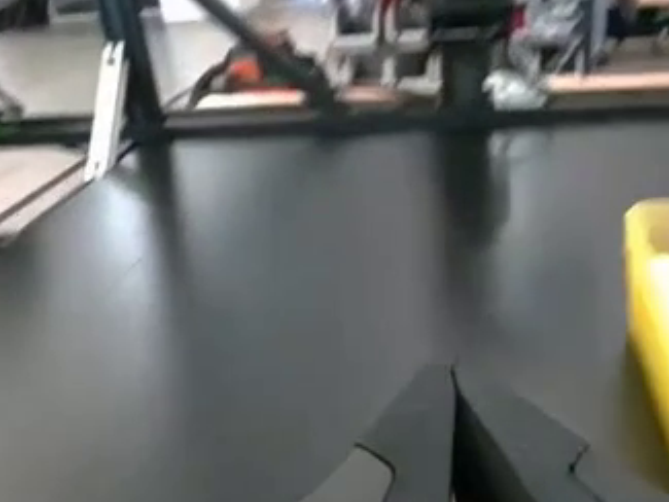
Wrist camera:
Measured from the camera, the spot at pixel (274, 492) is 28.0 cm away.
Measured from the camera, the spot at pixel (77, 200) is 61.7 cm away.
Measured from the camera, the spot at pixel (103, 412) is 34.2 cm away.
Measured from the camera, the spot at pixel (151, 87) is 74.5 cm away.
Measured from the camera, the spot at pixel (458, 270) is 42.8 cm away.
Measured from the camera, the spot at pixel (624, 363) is 32.8 cm away.
